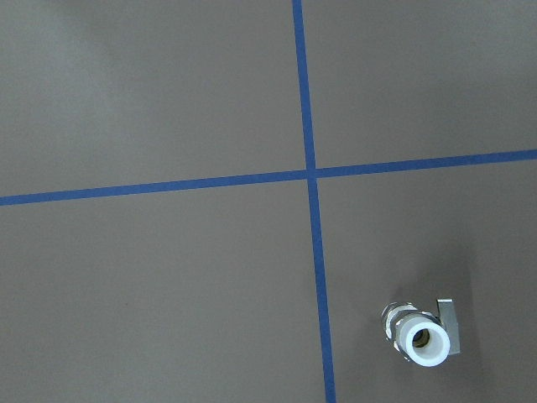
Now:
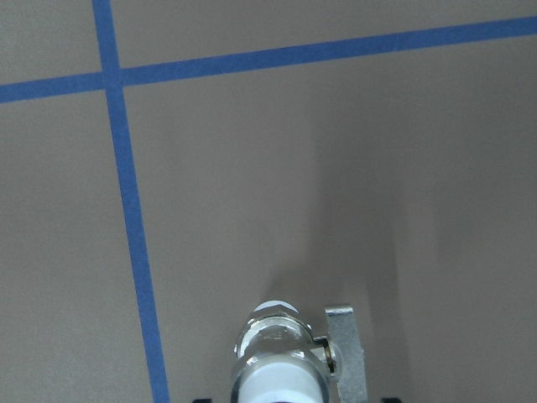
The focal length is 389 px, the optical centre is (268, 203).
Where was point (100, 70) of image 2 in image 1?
[305, 169]
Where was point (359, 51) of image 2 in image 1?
[448, 164]
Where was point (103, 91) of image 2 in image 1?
[306, 180]
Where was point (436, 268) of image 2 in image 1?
[496, 289]
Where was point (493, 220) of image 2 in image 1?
[530, 262]
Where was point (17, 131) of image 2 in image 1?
[258, 199]
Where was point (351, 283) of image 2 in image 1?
[443, 295]
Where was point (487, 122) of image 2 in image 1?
[523, 205]
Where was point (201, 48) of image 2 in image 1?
[360, 159]
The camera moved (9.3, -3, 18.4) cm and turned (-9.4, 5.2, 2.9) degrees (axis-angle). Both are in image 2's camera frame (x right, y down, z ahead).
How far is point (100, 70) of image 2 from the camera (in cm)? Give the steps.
Match in image 1: (305, 169)
Lens distortion: small
With the camera's turn undone = (305, 169) rotated by (9.4, -5.2, -2.9) degrees = (267, 102)
Disparity in x = 267 − 100 = 167 px
Pixels from centre = 267 − 268 = -1 px
Depth = (focal length × move right − pixels from centre × move ahead) / disparity = (389 × 9.3 − (-1) × 18.4) / 167 = (3617.7 − (-18.4)) / 167 = 3636.1 / 167 = 21.8 cm
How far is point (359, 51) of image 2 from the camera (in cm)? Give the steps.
Match in image 1: (448, 164)
Lens distortion: small
With the camera's turn undone = (448, 164) rotated by (9.4, -5.2, -2.9) degrees = (408, 92)
Disparity in x = 408 − 359 = 49 px
Pixels from centre = 408 − 268 = 140 px
Depth = (focal length × move right − pixels from centre × move ahead) / disparity = (389 × 9.3 − 140 × 18.4) / 49 = (3617.7 − 2576) / 49 = 1041.7 / 49 = 21.3 cm
